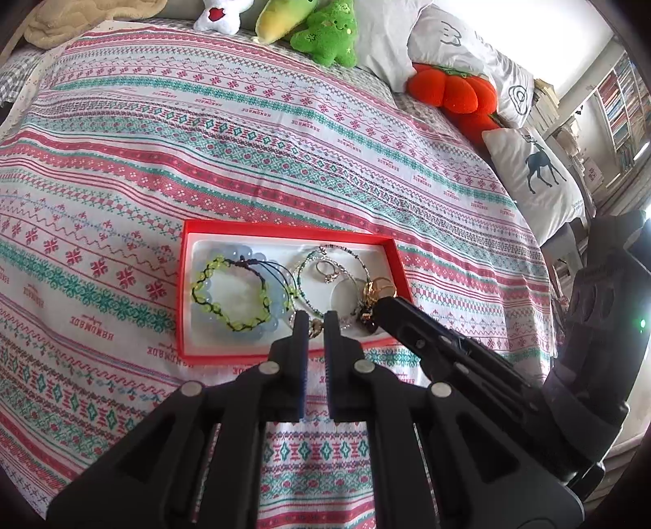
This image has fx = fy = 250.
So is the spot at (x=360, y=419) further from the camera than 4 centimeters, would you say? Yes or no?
yes
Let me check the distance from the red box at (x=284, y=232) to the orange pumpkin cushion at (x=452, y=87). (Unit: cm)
73.2 centimeters
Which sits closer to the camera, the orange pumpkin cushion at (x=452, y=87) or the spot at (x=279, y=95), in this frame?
the spot at (x=279, y=95)
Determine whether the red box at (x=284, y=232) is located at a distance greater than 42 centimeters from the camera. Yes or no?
no
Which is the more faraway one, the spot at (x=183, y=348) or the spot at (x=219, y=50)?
the spot at (x=219, y=50)
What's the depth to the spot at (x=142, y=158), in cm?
19.6 centimeters
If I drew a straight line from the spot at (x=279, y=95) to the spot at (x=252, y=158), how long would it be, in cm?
14.5 centimeters
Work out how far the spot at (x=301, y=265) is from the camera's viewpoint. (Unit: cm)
19.1 centimeters
